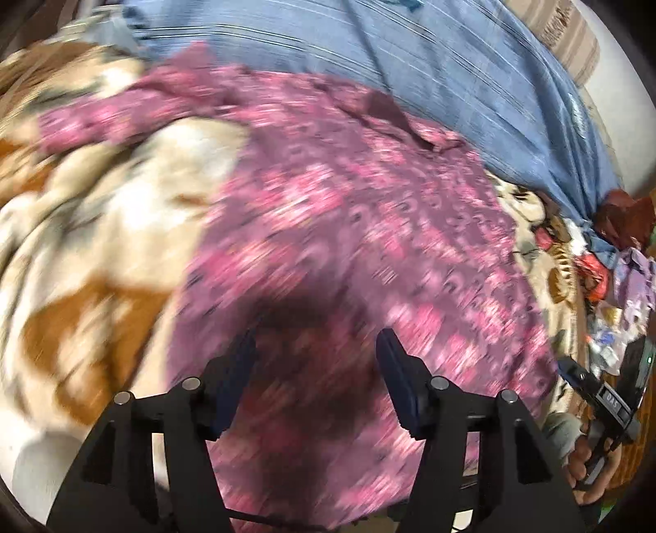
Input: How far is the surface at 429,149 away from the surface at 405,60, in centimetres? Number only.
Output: 18.0
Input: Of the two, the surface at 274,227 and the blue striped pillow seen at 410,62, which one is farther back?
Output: blue striped pillow seen at 410,62
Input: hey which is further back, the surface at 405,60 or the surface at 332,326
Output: surface at 405,60
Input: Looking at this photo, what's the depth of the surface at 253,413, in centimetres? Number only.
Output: 13.9
